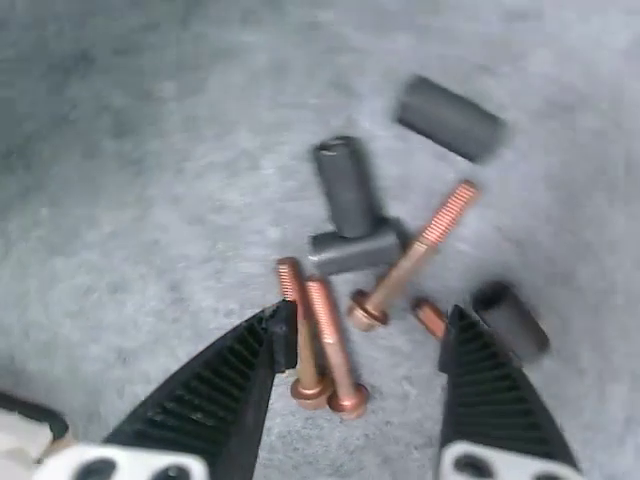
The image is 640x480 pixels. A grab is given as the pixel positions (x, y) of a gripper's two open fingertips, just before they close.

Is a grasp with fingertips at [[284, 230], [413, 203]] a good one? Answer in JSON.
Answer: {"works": true}

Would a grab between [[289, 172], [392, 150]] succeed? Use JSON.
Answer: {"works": true}

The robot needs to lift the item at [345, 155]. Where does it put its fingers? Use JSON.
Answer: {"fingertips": [[276, 221], [399, 189]]}

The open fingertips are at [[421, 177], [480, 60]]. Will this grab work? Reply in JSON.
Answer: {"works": true}

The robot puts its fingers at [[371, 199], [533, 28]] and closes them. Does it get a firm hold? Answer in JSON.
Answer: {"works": false, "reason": "slips"}

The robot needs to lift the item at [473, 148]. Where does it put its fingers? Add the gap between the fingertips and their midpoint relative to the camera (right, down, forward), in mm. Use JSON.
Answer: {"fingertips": [[345, 75], [539, 161]], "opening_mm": 81, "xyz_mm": [43, -45, 168]}

